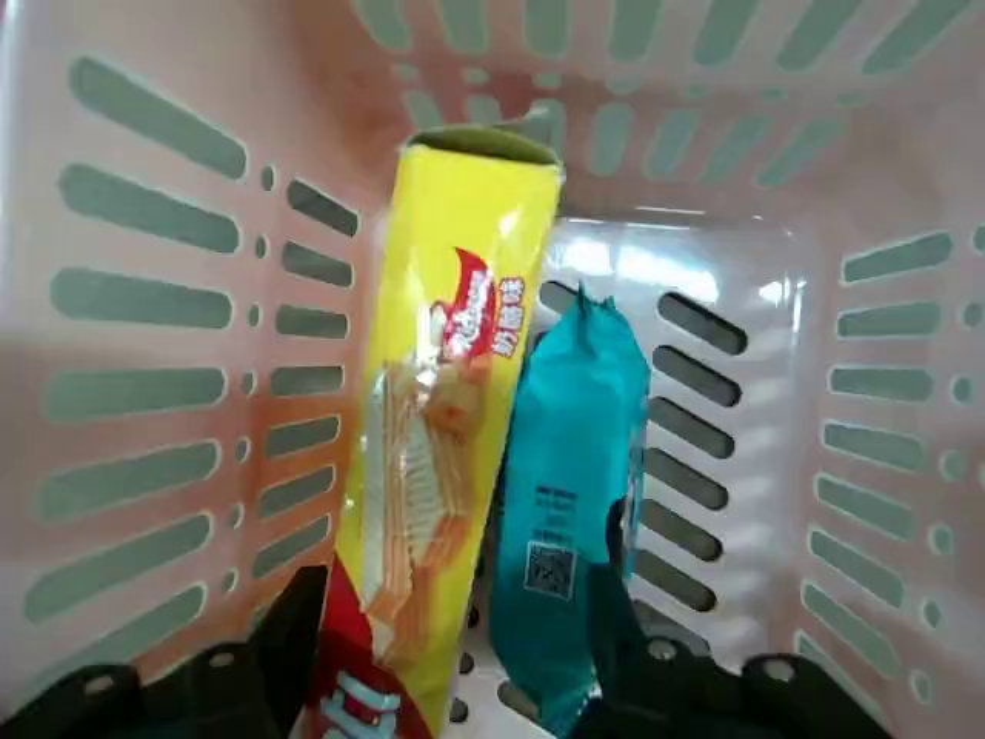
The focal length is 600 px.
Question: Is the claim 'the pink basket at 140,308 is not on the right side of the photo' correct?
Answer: yes

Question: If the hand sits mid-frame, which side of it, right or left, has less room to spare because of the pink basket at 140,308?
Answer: left

